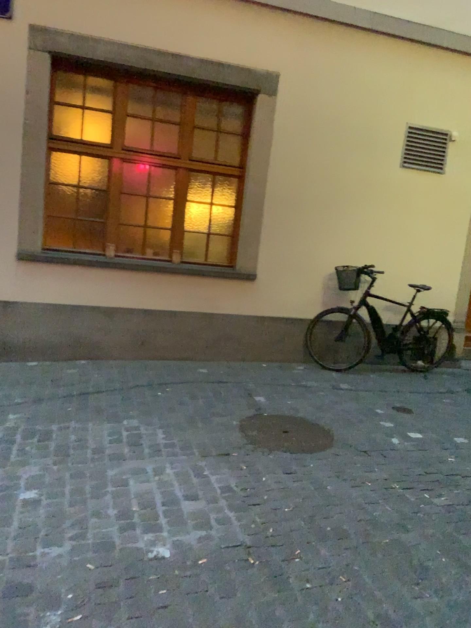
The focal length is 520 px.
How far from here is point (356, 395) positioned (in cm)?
496

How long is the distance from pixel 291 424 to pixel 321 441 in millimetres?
355

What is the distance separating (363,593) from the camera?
2100mm

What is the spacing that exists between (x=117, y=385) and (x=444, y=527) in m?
2.89

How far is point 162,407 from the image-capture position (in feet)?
13.8

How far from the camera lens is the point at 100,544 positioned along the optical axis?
2.32m

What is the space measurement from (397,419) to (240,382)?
1453 mm

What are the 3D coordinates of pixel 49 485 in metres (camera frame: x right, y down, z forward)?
(-1.01, 0.97, 2.83)

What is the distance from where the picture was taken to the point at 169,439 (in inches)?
142

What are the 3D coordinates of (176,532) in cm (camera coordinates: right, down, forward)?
(-27, 106, 246)

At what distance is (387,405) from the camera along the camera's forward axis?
15.6ft

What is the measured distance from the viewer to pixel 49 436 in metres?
3.48

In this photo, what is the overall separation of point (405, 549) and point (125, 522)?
132cm

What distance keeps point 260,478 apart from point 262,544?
0.71 meters

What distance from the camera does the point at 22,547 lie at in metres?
2.27

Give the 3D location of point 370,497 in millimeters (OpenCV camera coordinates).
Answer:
(764, 1074, 2941)

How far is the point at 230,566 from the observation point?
7.30 ft
